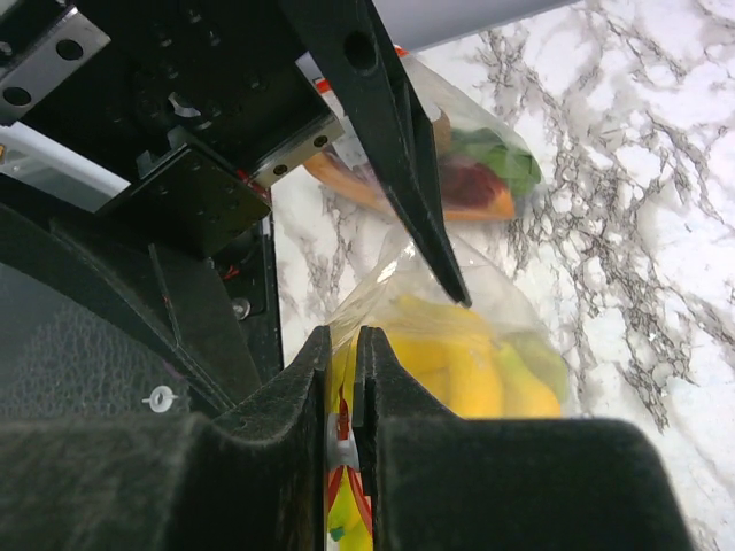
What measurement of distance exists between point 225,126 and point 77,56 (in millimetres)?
50

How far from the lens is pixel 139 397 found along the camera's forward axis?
1.887 feet

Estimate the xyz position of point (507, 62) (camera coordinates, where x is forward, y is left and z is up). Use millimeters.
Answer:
(606, -185, 290)

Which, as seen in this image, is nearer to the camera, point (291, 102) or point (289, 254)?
point (291, 102)

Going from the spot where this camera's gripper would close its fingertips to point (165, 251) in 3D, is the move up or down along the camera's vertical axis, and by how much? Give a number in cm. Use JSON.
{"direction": "up", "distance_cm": 2.8}

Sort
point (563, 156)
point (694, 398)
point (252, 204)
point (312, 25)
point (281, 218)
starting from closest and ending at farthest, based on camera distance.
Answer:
point (312, 25)
point (252, 204)
point (694, 398)
point (563, 156)
point (281, 218)

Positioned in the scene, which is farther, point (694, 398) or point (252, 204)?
point (694, 398)

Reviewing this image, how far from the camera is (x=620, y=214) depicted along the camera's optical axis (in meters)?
0.500

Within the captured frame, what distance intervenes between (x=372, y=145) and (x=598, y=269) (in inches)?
17.27

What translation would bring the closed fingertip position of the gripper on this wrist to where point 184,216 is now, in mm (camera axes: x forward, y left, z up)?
(23, 64, 42)

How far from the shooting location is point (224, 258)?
585 millimetres

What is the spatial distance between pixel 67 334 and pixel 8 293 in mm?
153

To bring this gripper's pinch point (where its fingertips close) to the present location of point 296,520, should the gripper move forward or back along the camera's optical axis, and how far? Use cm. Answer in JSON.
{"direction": "back", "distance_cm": 8.7}

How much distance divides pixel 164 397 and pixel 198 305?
1.522ft

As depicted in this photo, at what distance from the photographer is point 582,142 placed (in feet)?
1.770

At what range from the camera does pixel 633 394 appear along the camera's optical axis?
43.9 centimetres

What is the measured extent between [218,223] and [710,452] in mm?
471

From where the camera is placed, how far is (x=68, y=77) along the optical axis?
0.130 metres

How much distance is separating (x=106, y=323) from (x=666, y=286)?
699mm

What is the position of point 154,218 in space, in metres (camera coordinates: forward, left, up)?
(0.167, 0.080, 0.022)

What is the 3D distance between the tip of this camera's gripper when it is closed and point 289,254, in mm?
456

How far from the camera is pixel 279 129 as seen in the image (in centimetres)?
17.4

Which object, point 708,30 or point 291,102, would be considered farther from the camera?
point 708,30

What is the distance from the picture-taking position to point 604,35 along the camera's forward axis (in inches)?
22.90

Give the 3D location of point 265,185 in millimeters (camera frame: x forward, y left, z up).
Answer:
(186, 43, 38)

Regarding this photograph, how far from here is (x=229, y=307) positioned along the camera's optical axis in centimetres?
18.7

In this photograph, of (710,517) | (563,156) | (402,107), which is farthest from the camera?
(563,156)
